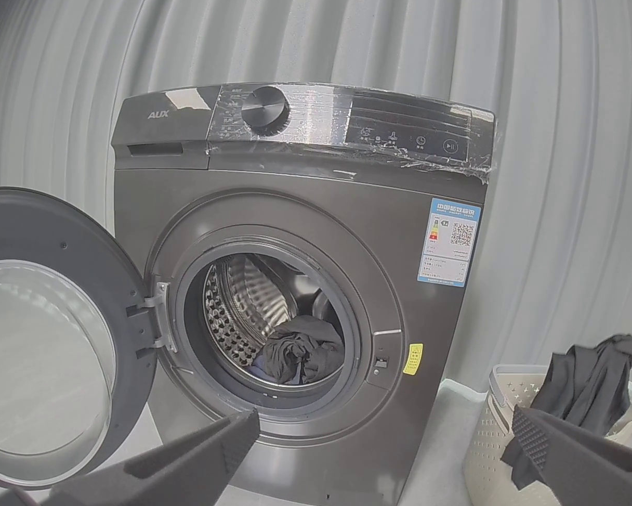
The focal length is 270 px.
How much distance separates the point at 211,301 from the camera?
1.803ft

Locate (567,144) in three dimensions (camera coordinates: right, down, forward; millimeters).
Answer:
(853, -419, 656)

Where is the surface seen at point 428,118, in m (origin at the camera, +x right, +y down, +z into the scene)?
(0.131, -0.171, 0.300)

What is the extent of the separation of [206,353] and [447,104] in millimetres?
576

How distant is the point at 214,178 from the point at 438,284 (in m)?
0.345

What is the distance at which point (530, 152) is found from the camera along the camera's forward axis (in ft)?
2.329

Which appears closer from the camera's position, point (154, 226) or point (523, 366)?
point (154, 226)

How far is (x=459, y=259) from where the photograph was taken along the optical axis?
1.054ft

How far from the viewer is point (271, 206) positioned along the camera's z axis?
380 millimetres

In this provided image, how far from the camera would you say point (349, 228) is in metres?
0.350

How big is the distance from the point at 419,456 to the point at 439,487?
0.120m

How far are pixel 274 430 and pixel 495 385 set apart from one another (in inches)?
19.30

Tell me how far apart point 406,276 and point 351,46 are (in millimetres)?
860

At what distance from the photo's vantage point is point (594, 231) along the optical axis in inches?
26.78

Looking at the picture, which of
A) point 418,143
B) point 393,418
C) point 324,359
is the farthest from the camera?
point 324,359

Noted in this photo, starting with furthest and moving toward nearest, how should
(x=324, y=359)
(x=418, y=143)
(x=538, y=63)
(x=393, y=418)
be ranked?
(x=538, y=63)
(x=324, y=359)
(x=393, y=418)
(x=418, y=143)

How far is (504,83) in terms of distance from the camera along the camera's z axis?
2.284 ft

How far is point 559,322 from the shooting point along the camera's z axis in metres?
0.779

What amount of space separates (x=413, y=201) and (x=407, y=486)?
2.405ft

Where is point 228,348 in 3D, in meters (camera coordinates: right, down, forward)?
(-0.196, 0.202, 0.568)

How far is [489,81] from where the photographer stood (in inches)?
26.82

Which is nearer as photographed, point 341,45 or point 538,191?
point 538,191

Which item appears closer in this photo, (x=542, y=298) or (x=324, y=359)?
(x=324, y=359)
